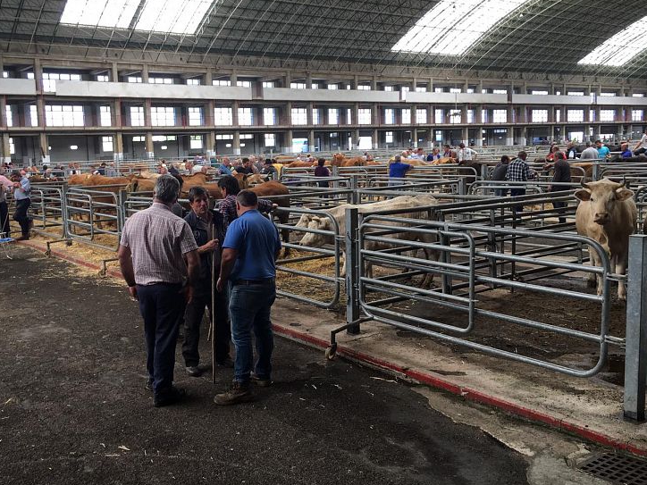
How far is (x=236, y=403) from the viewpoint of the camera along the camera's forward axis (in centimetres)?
599

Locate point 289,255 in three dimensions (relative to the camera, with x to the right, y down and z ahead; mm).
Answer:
(-699, 276, 13308)

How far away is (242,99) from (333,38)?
11266 mm

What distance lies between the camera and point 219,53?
60.8 meters

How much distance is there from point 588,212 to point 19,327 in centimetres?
816

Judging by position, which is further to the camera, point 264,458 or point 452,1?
point 452,1

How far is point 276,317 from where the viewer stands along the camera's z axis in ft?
29.1

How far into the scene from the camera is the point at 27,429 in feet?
18.1

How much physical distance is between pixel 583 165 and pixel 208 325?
53.7 feet

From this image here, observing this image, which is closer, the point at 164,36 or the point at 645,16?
the point at 164,36

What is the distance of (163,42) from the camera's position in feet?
183

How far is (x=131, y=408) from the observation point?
19.4 ft

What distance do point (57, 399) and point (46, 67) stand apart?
53.3m

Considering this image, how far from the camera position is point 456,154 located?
2983cm

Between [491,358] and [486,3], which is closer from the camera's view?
[491,358]

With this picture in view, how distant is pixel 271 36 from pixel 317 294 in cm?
5426

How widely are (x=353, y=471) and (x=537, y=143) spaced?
71.2 metres

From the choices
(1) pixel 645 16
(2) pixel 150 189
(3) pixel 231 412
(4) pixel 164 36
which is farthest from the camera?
(1) pixel 645 16

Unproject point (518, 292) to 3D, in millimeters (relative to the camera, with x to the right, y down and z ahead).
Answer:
(2896, 741, 9685)

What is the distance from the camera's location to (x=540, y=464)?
4764 mm

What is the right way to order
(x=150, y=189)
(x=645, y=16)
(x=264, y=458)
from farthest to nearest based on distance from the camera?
(x=645, y=16) > (x=150, y=189) > (x=264, y=458)

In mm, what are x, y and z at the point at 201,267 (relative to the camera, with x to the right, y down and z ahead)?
(-1304, 267, 6820)

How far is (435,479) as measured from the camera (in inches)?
180
